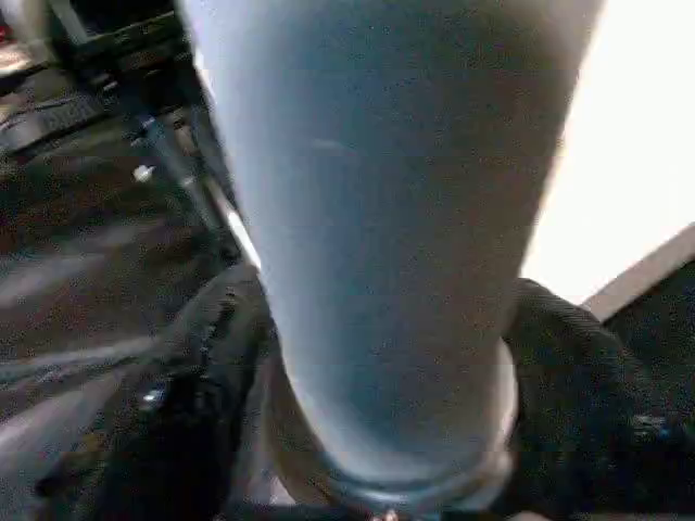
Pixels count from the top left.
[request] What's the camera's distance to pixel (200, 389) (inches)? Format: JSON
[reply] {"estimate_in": 2.6}
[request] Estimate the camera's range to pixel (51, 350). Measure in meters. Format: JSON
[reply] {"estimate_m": 0.177}
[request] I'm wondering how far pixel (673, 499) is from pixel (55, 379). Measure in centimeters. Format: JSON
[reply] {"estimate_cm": 19.4}
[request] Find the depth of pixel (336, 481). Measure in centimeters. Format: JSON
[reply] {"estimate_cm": 8.2}
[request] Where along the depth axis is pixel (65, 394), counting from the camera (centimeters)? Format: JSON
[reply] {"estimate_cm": 16.3}
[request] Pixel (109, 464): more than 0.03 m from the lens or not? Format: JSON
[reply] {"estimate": true}
